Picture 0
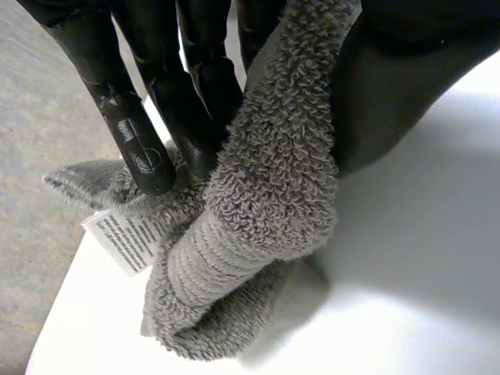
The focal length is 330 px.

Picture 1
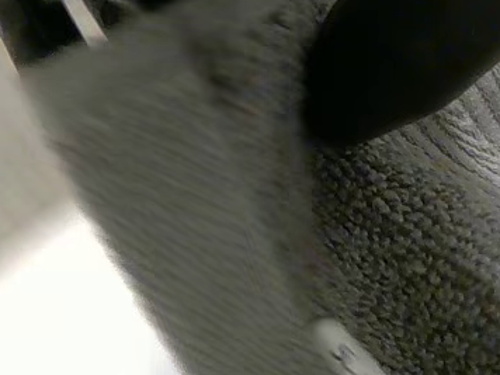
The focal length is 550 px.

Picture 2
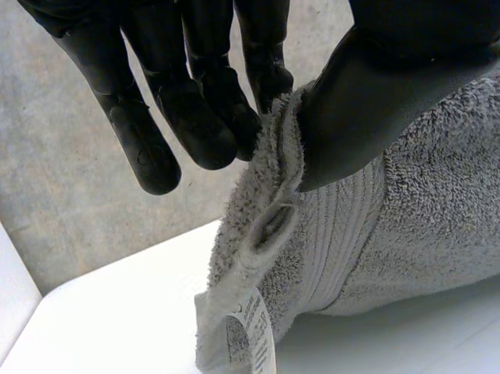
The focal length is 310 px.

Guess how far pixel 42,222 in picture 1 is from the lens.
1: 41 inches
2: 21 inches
2: 21 inches
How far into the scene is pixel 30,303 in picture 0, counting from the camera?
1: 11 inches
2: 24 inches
2: 24 inches
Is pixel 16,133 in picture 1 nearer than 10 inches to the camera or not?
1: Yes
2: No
2: No
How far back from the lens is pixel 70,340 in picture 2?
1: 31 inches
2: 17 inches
2: 17 inches
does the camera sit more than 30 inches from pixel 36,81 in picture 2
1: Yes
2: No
2: No
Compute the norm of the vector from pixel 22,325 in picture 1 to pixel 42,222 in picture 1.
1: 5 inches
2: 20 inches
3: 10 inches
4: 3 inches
1: 5 inches
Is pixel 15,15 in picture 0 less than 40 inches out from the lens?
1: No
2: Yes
2: Yes
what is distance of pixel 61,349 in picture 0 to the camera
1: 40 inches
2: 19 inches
2: 19 inches
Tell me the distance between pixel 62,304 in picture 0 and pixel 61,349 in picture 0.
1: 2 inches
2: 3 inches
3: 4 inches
3: 4 inches
